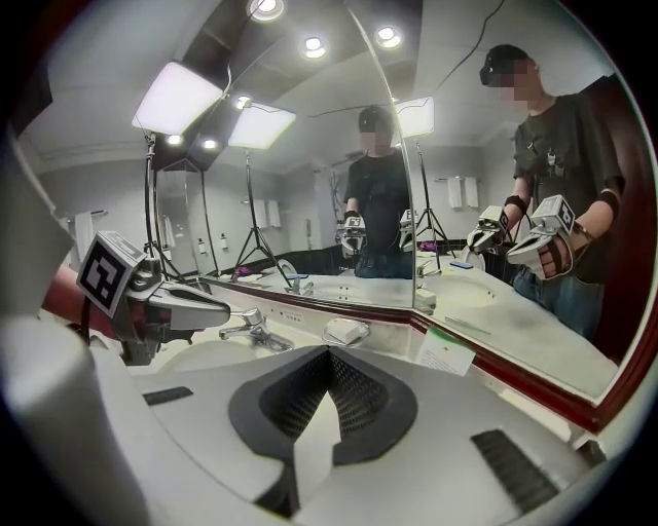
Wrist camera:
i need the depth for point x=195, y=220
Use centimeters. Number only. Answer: 123.3
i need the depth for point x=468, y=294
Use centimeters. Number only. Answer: 54.2
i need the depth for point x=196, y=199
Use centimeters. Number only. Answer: 120.6
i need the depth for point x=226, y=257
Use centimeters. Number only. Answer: 149.3
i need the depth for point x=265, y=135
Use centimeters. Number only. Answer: 76.1
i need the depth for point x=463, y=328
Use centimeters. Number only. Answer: 20.2
